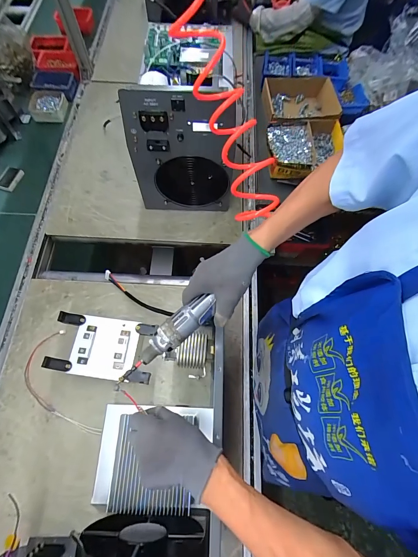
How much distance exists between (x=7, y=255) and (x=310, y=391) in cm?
90.5

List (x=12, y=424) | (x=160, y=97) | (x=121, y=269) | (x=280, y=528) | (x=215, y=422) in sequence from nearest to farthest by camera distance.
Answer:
(x=280, y=528)
(x=215, y=422)
(x=160, y=97)
(x=12, y=424)
(x=121, y=269)

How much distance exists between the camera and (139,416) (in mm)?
412

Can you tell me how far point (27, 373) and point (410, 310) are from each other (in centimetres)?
81.0

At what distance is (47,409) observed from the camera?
68.5 cm

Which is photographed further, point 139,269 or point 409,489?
point 139,269

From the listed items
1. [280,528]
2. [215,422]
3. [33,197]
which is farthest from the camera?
[33,197]

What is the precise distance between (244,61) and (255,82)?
112 mm

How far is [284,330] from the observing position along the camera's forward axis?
503 millimetres

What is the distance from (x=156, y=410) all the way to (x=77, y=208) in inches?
27.72

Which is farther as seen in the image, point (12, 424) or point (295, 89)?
point (295, 89)

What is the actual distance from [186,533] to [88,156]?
3.448ft

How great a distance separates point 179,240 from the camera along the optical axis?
88.1cm

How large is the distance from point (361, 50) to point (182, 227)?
3.013 feet

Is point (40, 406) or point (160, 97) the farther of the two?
point (40, 406)

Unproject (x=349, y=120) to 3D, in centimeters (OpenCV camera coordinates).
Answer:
(48.4, -54.3, 99.1)

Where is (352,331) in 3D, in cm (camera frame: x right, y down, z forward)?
(13.9, 5.1, 27.8)

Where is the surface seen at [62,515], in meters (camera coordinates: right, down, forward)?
(-0.308, 0.500, 0.606)

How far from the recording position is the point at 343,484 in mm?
303

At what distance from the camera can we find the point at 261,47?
1319mm

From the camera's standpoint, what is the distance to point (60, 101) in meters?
1.005

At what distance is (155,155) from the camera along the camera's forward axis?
2.278 ft

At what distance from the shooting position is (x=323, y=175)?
0.424 meters
